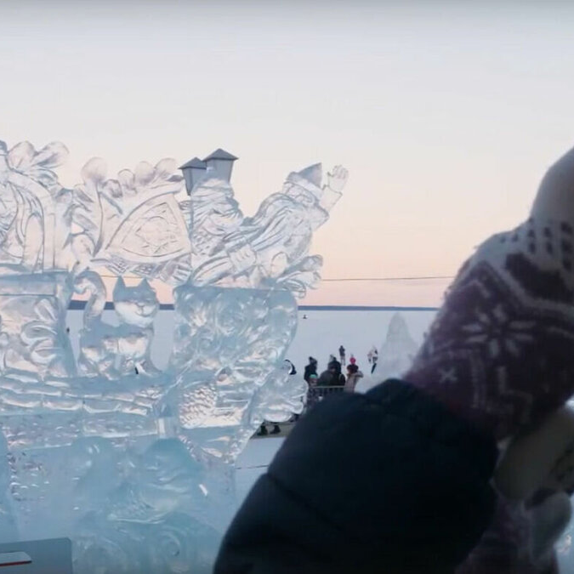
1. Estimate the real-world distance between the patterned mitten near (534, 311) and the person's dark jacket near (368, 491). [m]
I get 0.160 m.
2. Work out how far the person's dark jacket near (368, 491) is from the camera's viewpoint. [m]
Roughly 1.058 m.
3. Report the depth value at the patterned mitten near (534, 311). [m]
It's 1.073 m away.
